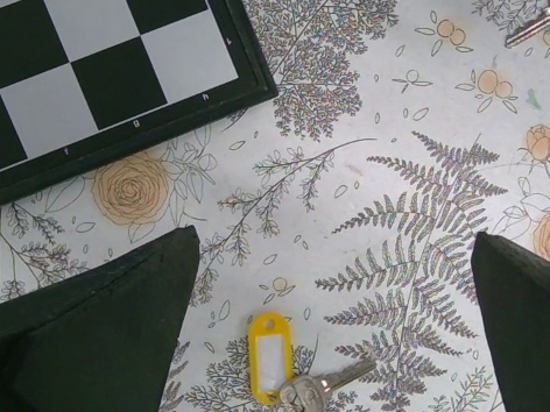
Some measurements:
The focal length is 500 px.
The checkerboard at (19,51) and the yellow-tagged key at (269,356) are 8 in apart.
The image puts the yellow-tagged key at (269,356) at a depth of 10 in.
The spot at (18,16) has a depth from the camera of 10 in.
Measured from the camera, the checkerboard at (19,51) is 10 in away.
